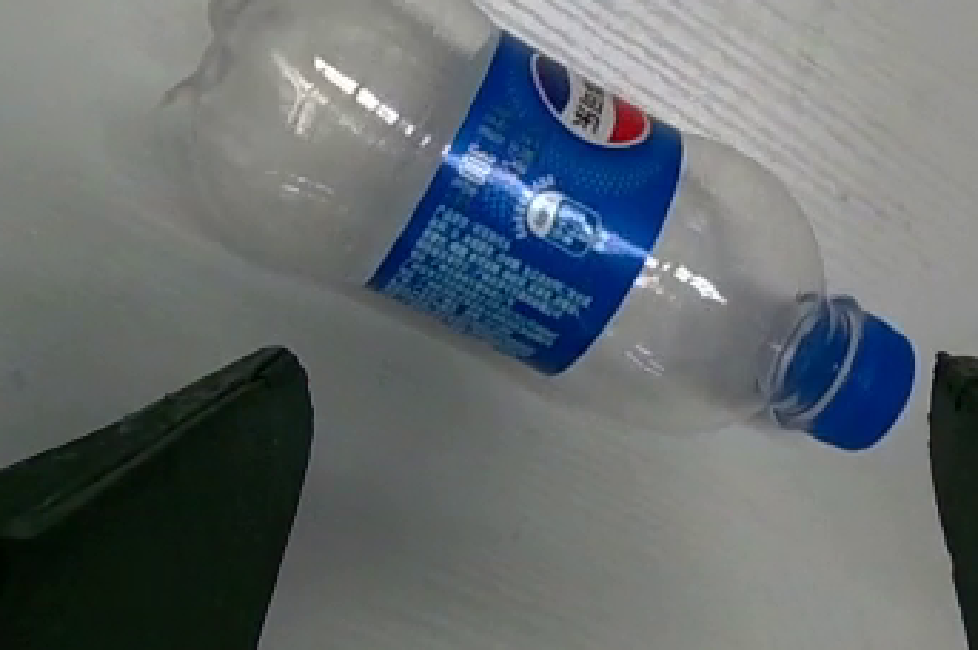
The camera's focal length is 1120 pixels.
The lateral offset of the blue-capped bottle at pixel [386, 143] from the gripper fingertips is 1.7 in left.
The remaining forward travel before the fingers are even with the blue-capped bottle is 2.3 in.
